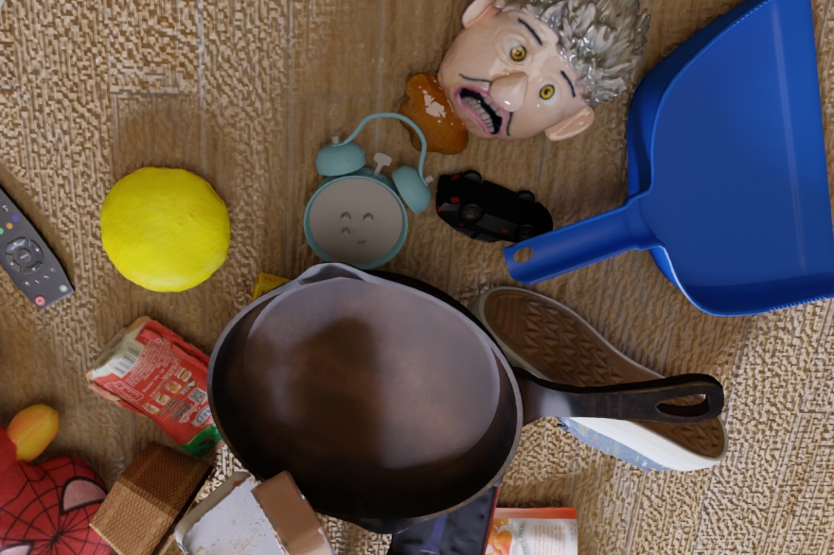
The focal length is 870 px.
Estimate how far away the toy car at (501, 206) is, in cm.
63.7
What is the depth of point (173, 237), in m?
0.610
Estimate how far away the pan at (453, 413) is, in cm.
62.3
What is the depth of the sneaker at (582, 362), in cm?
68.6
